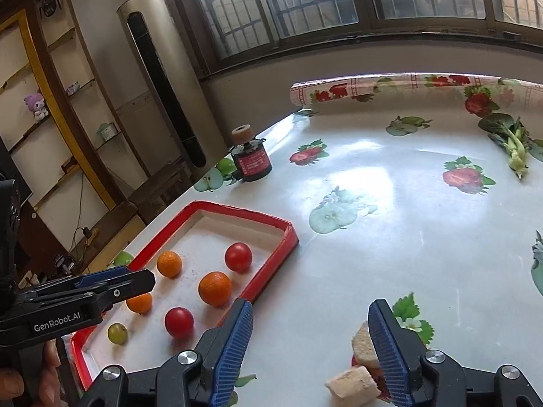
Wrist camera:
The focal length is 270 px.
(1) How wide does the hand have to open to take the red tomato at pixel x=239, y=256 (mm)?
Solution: 31 mm
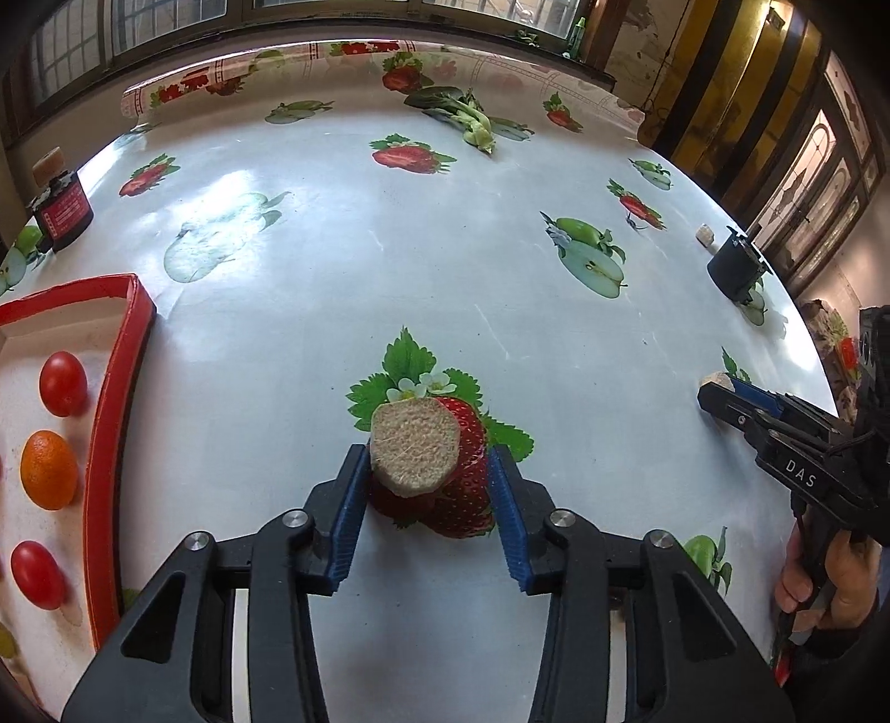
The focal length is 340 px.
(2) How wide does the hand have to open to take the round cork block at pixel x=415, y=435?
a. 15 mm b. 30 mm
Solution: b.
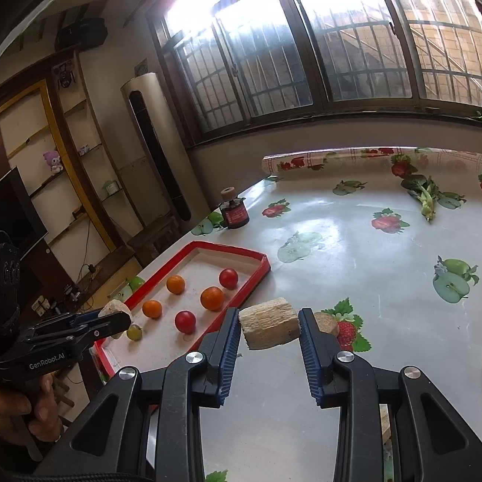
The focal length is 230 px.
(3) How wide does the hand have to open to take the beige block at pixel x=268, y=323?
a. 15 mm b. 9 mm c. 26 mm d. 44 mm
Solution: c.
